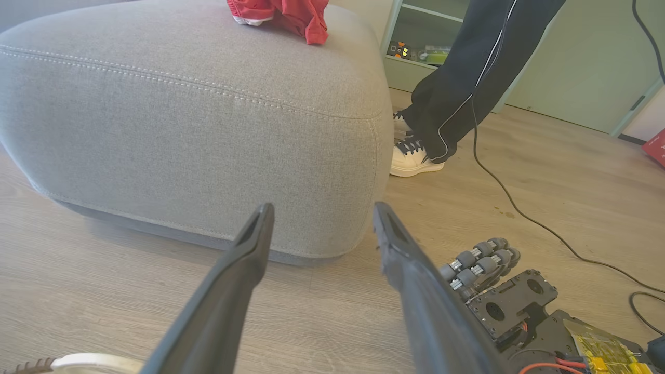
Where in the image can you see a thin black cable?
[516,209]

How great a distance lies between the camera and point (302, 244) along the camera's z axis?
37.6 cm

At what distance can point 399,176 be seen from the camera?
33.23 inches

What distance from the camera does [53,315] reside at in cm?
35.2

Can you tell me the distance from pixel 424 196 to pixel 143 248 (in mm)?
718

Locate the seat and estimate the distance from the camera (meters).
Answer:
[182,130], 0.287 meters

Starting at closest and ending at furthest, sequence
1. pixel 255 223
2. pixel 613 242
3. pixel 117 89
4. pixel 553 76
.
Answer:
1. pixel 255 223
2. pixel 117 89
3. pixel 613 242
4. pixel 553 76

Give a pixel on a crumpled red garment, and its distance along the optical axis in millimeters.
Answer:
(302, 15), 355 millimeters

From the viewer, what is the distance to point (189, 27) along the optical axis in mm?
333

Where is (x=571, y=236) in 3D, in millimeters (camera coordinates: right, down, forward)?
(759, 179, 774)

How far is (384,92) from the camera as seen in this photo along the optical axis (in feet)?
1.237

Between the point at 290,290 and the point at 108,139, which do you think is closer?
the point at 108,139

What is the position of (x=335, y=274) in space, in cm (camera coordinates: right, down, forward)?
(1.0, 19.1, 51.2)

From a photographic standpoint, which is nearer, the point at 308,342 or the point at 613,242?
the point at 308,342

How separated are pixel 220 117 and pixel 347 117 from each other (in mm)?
142

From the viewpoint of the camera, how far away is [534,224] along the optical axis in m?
0.785

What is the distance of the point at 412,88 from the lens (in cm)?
154.4

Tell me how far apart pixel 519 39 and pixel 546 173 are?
0.787m

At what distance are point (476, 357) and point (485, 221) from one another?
829 mm

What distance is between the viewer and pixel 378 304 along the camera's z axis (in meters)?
0.481
